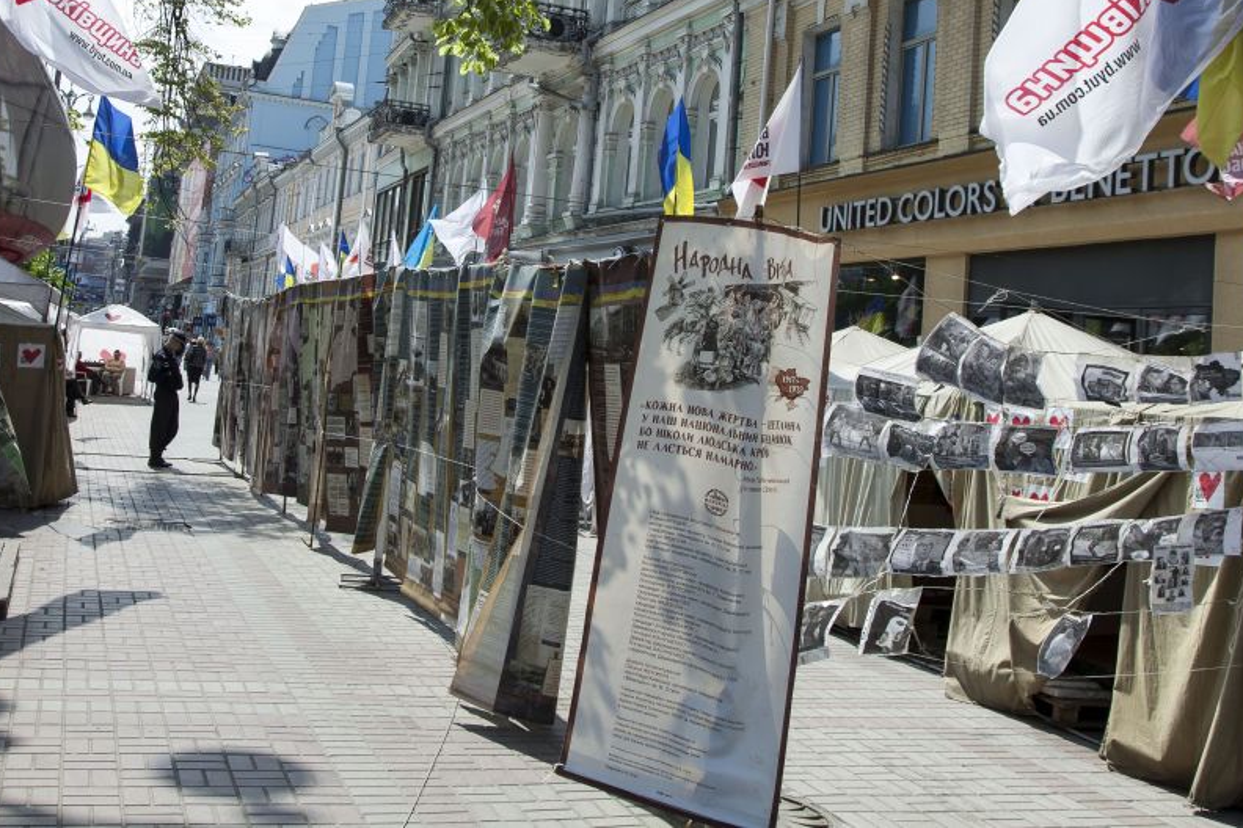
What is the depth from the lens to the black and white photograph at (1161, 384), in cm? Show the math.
Edge pixels: (1134, 381), (1189, 381)
Real span parallel to the image plane ~ 32.2 cm
Apparent span = 1189 - 1134 = 55 px
Focal length ~ 1360 px
Depth = focal length * real span / apparent span = 1360 * 32.2 / 55 = 796.2 cm
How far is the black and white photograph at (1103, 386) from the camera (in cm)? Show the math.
Edge pixels: (1077, 383), (1128, 383)
Real span parallel to the image plane ~ 30.6 cm
Apparent span = 1128 - 1077 = 51 px
Depth = focal length * real span / apparent span = 1360 * 30.6 / 51 = 816.0 cm
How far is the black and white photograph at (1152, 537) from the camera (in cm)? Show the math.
Edge pixels: (1120, 542), (1178, 536)
Real span parallel to the image plane ~ 30.5 cm
Apparent span = sqrt((1178 - 1120)**2 + (542 - 536)**2) = 58 px
Depth = focal length * real span / apparent span = 1360 * 30.5 / 58 = 715.2 cm
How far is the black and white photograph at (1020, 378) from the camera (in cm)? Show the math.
Edge pixels: (1023, 350), (1023, 407)
Real span parallel to the image plane ~ 34.4 cm
Apparent span = 407 - 350 = 57 px
Depth = focal length * real span / apparent span = 1360 * 34.4 / 57 = 820.8 cm
